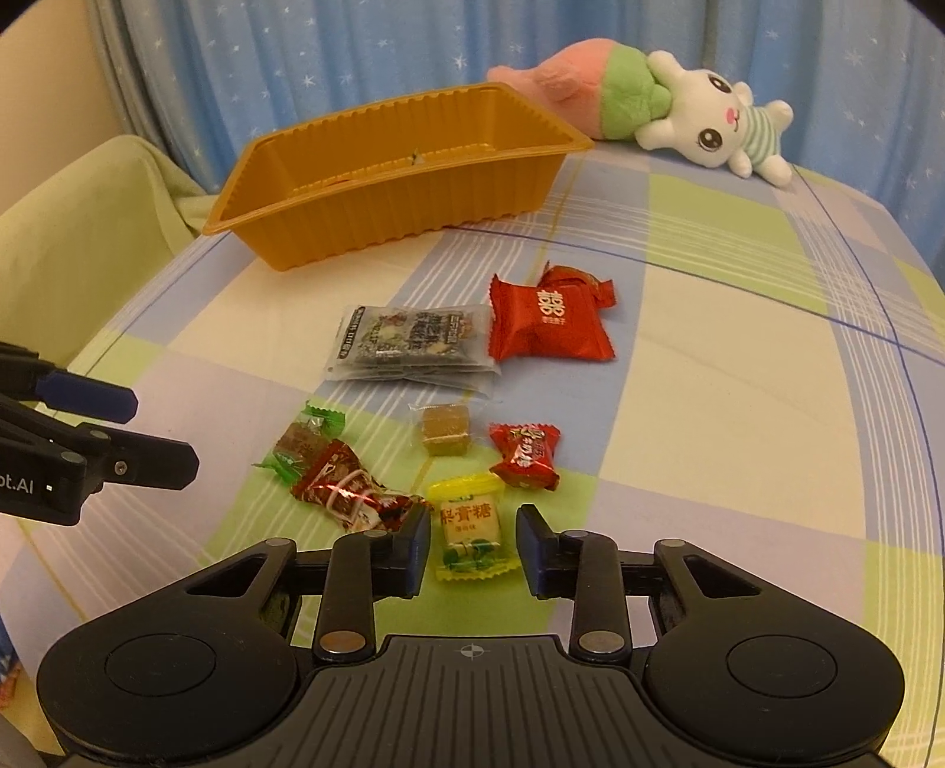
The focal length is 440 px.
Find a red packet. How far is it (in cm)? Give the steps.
Pixel: (553, 321)
Endpoints: (552, 286), (552, 356)
Size in the image = 356 - 286 = 70 px
Real size ≈ 3.6 cm
Distance from the camera = focal length × real size / size in the image = 440 × 3.6 / 70 = 22.6 cm
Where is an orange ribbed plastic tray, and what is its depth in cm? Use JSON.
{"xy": [369, 156], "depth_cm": 39.1}
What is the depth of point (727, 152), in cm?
36.7
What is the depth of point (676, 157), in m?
0.409
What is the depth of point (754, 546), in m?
0.154
